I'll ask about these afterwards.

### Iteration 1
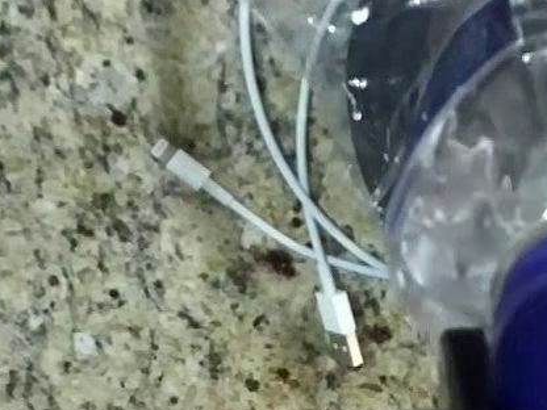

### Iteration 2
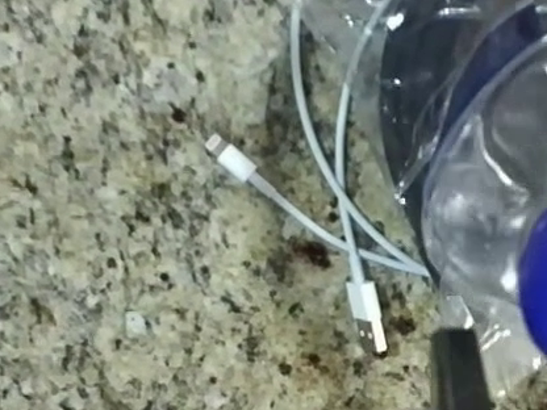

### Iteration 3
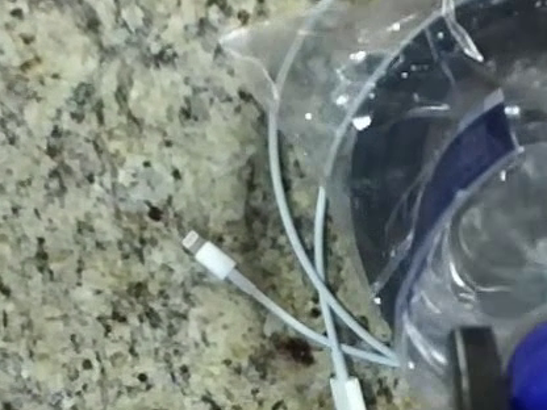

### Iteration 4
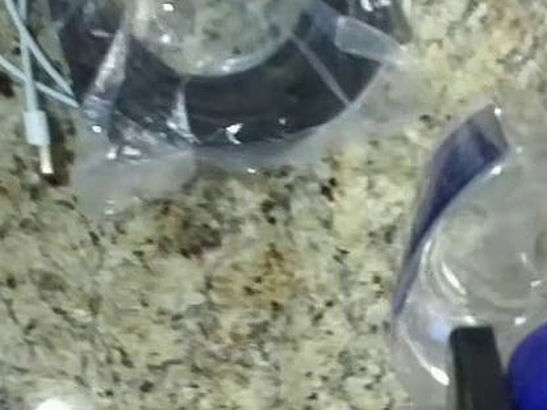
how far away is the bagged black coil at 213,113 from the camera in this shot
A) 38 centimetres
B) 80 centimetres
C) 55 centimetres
A

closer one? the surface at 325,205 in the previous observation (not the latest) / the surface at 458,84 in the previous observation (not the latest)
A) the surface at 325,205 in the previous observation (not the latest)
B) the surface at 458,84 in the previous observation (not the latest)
B

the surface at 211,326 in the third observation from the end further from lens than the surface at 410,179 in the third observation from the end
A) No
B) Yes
B

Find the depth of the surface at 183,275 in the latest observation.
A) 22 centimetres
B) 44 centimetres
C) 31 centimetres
B

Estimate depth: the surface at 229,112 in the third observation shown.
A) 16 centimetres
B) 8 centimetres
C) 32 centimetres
C

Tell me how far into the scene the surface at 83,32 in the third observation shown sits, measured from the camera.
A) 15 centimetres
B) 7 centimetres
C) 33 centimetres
C

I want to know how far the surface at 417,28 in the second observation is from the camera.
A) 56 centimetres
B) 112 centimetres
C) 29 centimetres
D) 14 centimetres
C

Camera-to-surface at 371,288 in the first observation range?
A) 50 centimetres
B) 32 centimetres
B

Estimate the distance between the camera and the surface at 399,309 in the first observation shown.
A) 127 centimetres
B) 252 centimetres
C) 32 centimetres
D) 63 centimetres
C

